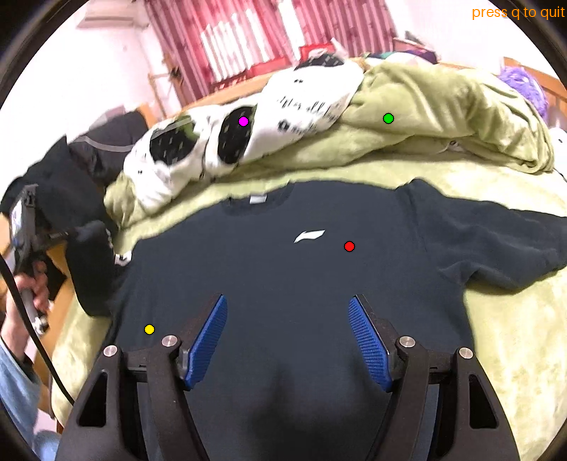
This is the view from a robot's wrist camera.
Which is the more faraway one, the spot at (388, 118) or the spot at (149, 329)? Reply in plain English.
Of the spot at (388, 118) and the spot at (149, 329), the camera is farther from the spot at (388, 118).
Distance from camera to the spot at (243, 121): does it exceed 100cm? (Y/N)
N
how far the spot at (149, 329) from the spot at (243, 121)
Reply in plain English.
Measured in 3D, the distance from the spot at (149, 329) to the spot at (243, 121) is 49.1cm.
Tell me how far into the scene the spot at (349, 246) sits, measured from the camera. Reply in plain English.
In camera coordinates, the spot at (349, 246) has a depth of 30.4cm.
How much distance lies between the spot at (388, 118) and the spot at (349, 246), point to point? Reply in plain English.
The Euclidean distance from the spot at (388, 118) to the spot at (349, 246) measures 31.3cm.
